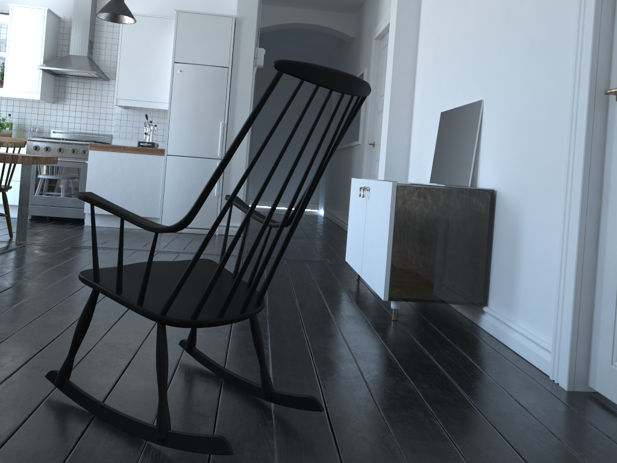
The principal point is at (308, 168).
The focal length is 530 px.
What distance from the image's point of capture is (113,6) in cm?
519

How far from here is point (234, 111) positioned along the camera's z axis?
5.79 metres

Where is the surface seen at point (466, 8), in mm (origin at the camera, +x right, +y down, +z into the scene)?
(1017, -1033, 3425)

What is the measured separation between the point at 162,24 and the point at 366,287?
3.96 metres

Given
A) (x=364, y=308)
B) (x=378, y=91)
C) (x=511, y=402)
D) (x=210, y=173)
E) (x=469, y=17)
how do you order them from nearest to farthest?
1. (x=511, y=402)
2. (x=364, y=308)
3. (x=469, y=17)
4. (x=210, y=173)
5. (x=378, y=91)

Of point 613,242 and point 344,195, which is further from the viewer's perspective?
point 344,195

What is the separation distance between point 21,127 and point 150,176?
1.95m

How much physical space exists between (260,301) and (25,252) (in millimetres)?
2987

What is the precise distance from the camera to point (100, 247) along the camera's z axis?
14.3 feet

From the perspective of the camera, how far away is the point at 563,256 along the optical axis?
2.10 meters

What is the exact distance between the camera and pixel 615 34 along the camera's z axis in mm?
2007

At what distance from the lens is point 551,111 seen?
91.3 inches

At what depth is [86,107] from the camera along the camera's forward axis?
639 centimetres

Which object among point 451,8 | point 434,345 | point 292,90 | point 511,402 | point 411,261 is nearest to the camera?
point 511,402

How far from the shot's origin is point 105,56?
6415 mm

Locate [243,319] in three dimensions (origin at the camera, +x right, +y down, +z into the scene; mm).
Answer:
(-191, 441, 1550)

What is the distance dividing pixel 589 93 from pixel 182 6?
5316mm

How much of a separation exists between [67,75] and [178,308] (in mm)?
5679

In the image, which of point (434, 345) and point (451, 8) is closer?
point (434, 345)

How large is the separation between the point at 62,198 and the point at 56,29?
2.07 m

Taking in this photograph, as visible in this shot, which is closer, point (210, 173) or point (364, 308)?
point (364, 308)

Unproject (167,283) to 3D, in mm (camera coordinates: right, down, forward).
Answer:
(-441, 360, 1663)

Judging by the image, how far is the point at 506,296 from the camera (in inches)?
102
